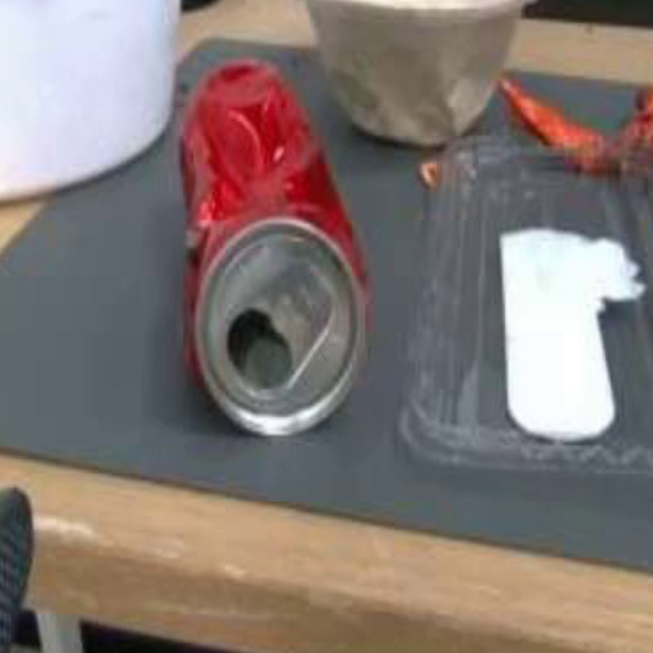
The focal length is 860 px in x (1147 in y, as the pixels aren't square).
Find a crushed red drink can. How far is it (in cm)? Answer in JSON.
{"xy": [277, 282], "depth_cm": 26.3}
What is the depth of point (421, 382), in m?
0.282
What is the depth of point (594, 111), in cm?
51.5
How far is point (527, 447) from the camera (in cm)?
25.6
